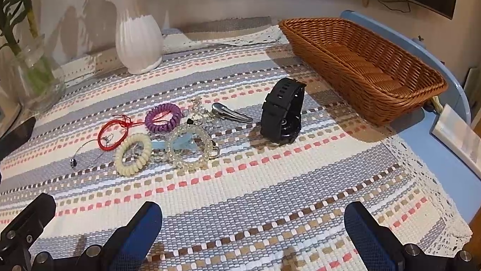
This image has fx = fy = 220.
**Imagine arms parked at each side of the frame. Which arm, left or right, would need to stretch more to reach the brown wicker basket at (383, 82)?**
Left

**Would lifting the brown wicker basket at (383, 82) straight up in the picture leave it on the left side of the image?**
No

